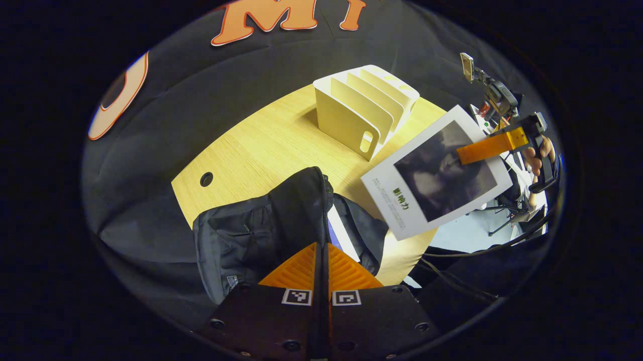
Q1. Distance, pixel (290, 127) to the wooden table at (271, 145) in cm? Leave out the unit.
A1. 11

Q2. 80 cm — is the wooden table at (271, 145) closer than that to the camera?
A2. Yes.

Q3. How far is pixel (232, 275) from where the picture was taken in cm? Leave out the unit.
A3. 28

Q4. I need to know if pixel (290, 127) is closer than 40 cm to the camera.
A4. No.

Q5. Does pixel (267, 108) fall at a range of less than 40 cm from the camera?
A5. No.

Q6. Which one is farther, camera-wise: pixel (256, 188) or pixel (315, 69)?
A6. pixel (315, 69)

